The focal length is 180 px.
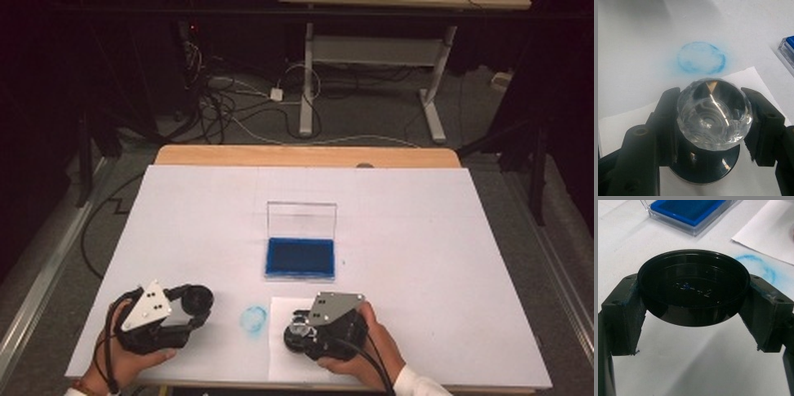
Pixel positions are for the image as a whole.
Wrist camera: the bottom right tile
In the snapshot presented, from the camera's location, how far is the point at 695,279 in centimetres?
9.9

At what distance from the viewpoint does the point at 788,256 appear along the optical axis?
0.196 meters

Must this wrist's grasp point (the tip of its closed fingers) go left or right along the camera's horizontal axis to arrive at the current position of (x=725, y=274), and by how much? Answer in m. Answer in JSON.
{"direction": "right", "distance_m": 0.019}

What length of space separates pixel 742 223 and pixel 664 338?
0.582ft

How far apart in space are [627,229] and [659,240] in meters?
0.060

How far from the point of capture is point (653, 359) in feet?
0.467

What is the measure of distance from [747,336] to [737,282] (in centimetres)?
7.5

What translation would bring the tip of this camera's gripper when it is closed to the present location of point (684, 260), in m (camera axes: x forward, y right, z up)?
(-0.011, -0.002, 0.016)

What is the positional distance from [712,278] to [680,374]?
0.082 metres

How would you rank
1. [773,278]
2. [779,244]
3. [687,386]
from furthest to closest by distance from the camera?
[779,244] → [773,278] → [687,386]

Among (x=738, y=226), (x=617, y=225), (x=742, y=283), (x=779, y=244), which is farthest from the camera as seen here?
(x=617, y=225)

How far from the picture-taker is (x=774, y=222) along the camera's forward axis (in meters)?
0.229

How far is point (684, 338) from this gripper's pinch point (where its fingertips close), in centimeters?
5.9

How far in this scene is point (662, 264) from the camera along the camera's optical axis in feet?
0.305

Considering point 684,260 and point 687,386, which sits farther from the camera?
point 687,386

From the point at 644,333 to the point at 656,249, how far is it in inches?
4.36

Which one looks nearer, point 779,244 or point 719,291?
point 719,291

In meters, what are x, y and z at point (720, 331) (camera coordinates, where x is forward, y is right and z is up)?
(0.154, 0.020, -0.028)

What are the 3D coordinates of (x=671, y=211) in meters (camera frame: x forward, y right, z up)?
(0.236, -0.033, 0.117)

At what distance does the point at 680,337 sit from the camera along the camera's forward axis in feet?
0.498

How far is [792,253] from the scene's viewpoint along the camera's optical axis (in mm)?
198

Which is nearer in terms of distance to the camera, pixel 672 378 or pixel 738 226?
pixel 672 378

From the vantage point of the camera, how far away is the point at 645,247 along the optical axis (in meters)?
0.221

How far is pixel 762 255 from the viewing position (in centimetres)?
19.9

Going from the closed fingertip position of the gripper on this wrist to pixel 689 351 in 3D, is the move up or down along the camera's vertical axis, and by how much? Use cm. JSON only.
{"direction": "down", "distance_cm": 4.8}

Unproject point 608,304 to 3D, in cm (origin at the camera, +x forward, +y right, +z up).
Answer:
(6.4, -3.3, -0.3)

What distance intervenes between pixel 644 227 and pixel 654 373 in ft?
0.646
